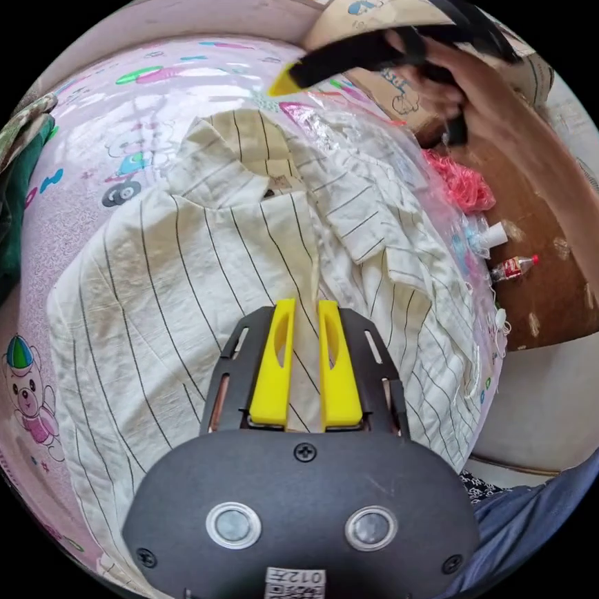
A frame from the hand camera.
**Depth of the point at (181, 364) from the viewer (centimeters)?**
12.4 cm.

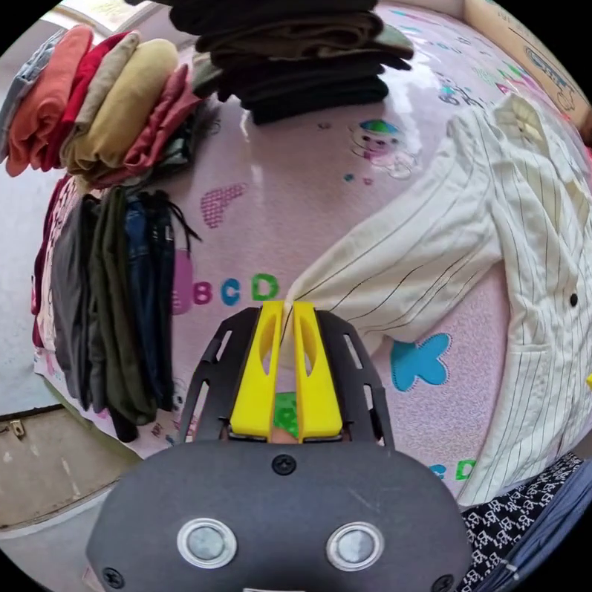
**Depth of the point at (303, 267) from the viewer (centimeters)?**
27.3 cm.

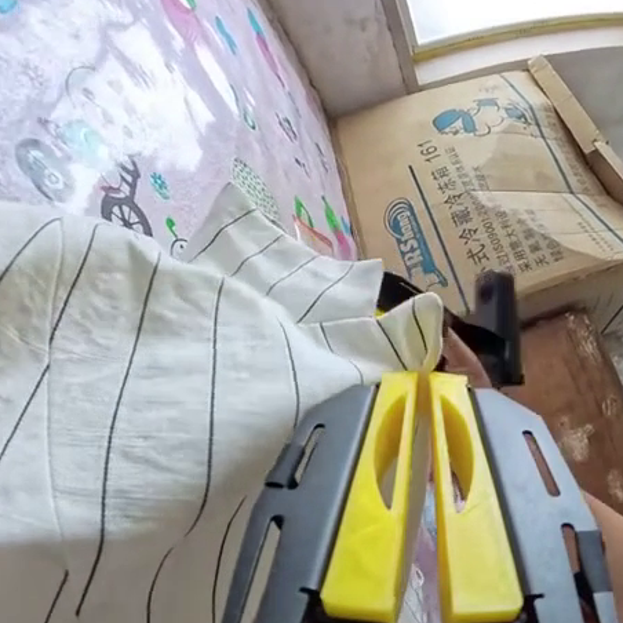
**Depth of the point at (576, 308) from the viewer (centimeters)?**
97.5 cm.

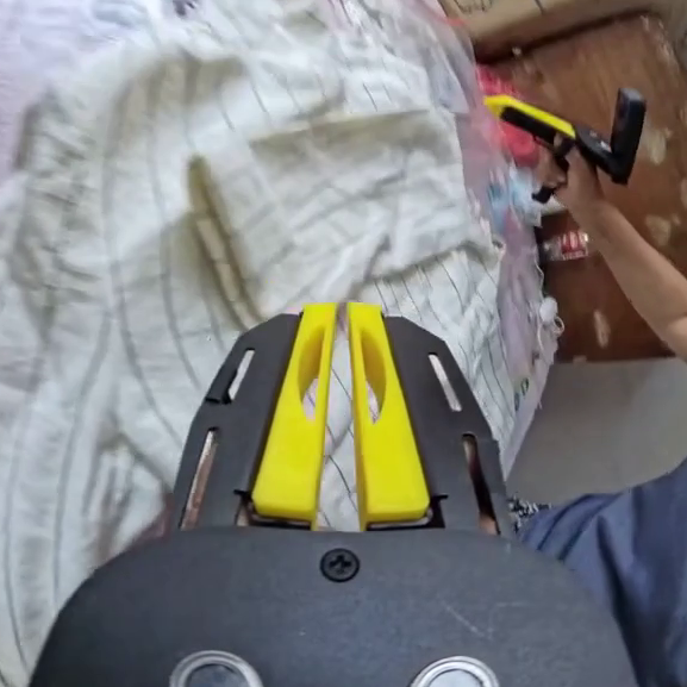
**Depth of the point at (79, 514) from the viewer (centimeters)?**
14.0 cm.

